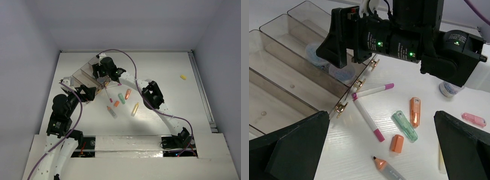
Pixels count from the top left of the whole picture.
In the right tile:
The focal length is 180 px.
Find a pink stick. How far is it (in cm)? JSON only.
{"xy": [474, 119], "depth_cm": 55.5}
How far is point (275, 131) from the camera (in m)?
0.10
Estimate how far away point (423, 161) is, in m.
0.43
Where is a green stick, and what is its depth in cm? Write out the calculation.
Position in the image: (404, 125)
Edge pixels: (395, 112), (415, 140)
Apparent size = √((415 - 395)² + (140 - 112)²) = 34 px
Physical size ≈ 8.5 cm
Depth = focal length · physical size / apparent size = 180 · 8.5 / 34 = 45.0 cm
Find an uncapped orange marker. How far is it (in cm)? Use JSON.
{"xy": [391, 174], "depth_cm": 37.5}
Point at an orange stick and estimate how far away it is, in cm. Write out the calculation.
Position in the image: (414, 112)
Edge pixels: (415, 97), (415, 128)
Apparent size = 128 - 97 = 31 px
Physical size ≈ 8.5 cm
Depth = focal length · physical size / apparent size = 180 · 8.5 / 31 = 49.4 cm
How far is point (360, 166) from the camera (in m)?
0.37
